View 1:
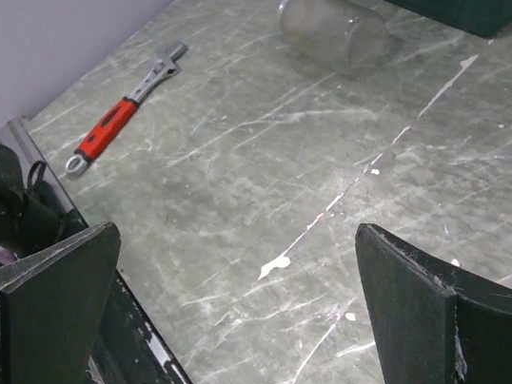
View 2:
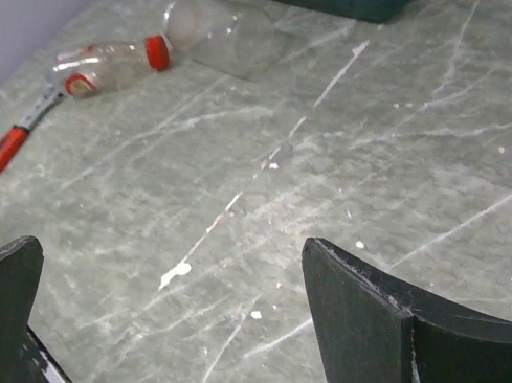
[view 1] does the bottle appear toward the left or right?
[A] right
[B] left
A
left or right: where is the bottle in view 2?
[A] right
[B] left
B
